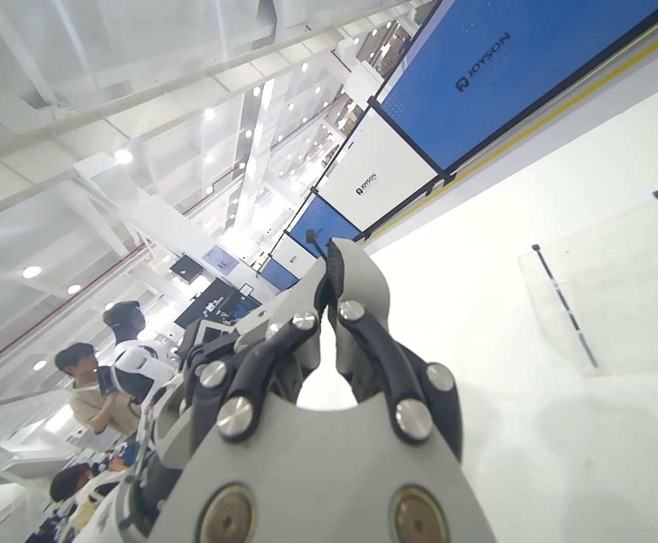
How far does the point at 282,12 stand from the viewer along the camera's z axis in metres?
3.994

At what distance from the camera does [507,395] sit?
0.188 m

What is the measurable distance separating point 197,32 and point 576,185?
5.180m

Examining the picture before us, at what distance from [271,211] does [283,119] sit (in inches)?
91.31

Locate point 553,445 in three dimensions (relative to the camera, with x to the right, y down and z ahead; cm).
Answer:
(13.8, 12.3, 14.8)

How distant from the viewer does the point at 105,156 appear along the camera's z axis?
3022mm

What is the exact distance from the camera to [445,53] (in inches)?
64.38

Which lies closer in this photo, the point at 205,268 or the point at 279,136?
the point at 205,268

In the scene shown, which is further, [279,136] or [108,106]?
[279,136]

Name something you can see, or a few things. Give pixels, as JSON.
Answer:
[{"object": "clear sheet", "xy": [607, 248]}]

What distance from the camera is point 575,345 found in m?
0.174

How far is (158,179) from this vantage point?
13.862ft

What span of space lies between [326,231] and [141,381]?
2.512 metres

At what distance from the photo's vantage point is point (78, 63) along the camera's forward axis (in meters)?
2.711

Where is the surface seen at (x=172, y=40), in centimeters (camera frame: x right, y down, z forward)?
(-243.2, -311.8, 329.0)

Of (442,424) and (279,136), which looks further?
(279,136)

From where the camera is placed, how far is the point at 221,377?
2.79 inches

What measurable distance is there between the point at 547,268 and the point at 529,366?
10.4 cm
